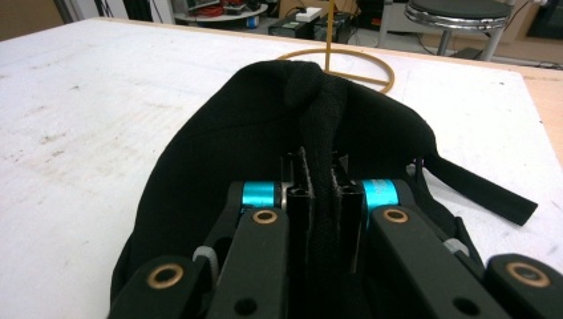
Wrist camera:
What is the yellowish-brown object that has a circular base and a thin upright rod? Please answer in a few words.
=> A stand with a ring-shaped base
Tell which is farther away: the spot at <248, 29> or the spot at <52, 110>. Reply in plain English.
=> Probably the spot at <248, 29>.
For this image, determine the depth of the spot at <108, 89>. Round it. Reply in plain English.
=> The spot at <108, 89> sits about 34 cm away.
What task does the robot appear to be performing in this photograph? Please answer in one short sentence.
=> The gripper appears to be grasping a piece of black fabric.
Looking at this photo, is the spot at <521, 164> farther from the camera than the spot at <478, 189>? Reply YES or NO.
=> YES.
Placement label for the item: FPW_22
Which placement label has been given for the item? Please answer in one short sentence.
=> The placement label given for the item is FPW_22.
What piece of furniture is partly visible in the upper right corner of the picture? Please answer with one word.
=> Stool
